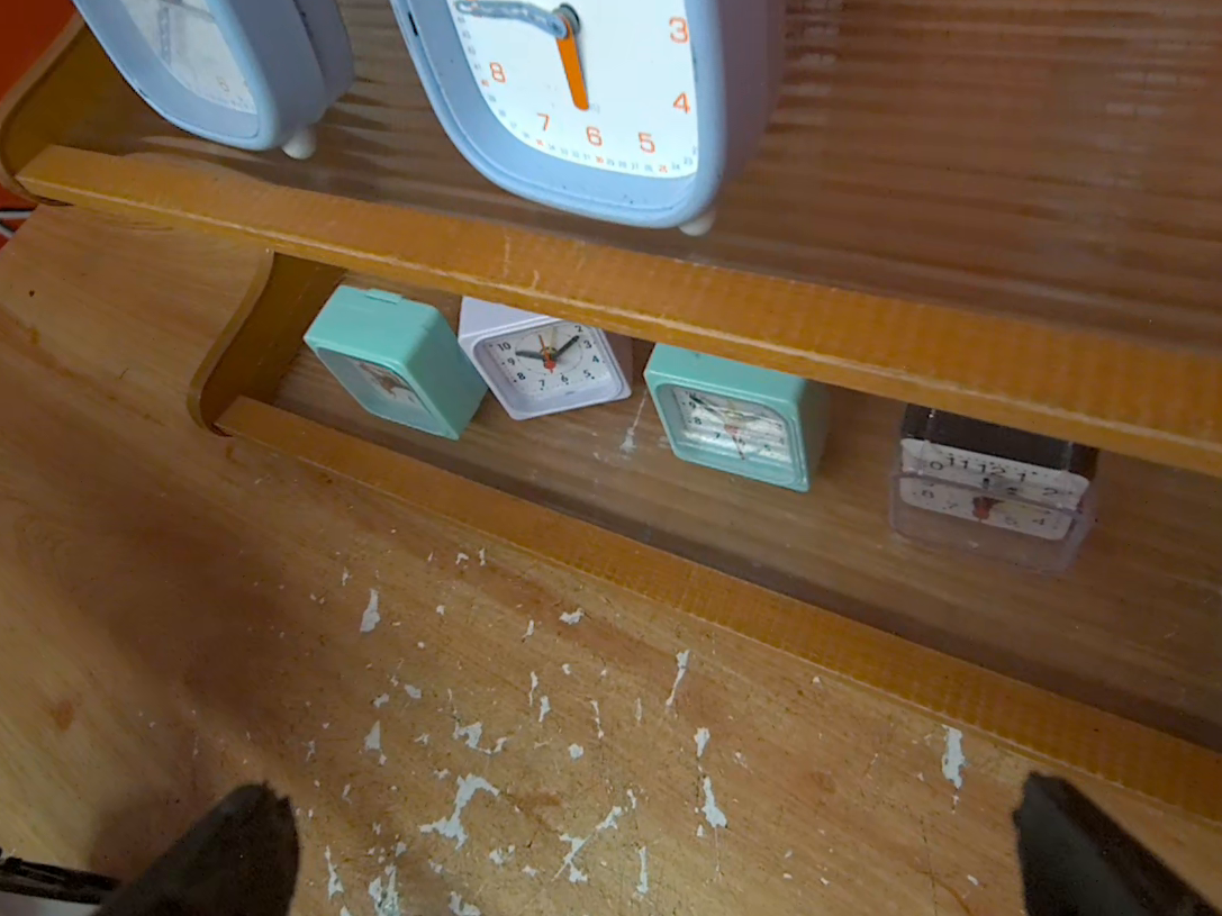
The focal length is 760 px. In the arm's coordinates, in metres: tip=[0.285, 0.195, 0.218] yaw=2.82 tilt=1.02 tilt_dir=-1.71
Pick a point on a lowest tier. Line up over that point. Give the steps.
Lowest tier: pixel (760, 624)
Spot straight below the gripper: (812, 858)
Gap right in the image ≈ -0.011 m
Gap up in the image ≈ 0.071 m
Image right, in the arm's axes = (cos(yaw), sin(yaw)) = (cos(2.82), sin(2.82)) = (-0.949, 0.316)
Image up, in the arm's axes = (-sin(yaw), cos(yaw)) = (-0.316, -0.949)
Move = gap right * image right + gap up * image up = -0.011 * (-0.949, 0.316) + 0.071 * (-0.316, -0.949) = (-0.012, -0.071) m
New position = tip + move = (0.285, 0.195) + (-0.012, -0.071) = (0.273, 0.124) m
Distance to move = sqrt((-0.012)^2 + (-0.071)^2) = 0.072 m
Lined up before the move (within 0.02 m)? 0.072 >= 0.02, so no
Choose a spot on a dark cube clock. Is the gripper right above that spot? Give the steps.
Dark cube clock: pixel (994, 483)
Spot straight below the gripper: (812, 858)
Gap right in the image ≈ 0.074 m
Gap up in the image ≈ 0.098 m
Image right, in the arm's axes = (cos(yaw), sin(yaw)) = (cos(2.82), sin(2.82)) = (-0.949, 0.316)
Image up, in the arm's axes = (-sin(yaw), cos(yaw)) = (-0.316, -0.949)
Move = gap right * image right + gap up * image up = 0.074 * (-0.949, 0.316) + 0.098 * (-0.316, -0.949) = (-0.101, -0.070) m
New position = tip + move = (0.285, 0.195) + (-0.101, -0.070) = (0.184, 0.125) m
Distance to move = sqrt((-0.101)^2 + (-0.070)^2) = 0.123 m
Lined up (within 0.02 m)? 0.123 >= 0.02, so no
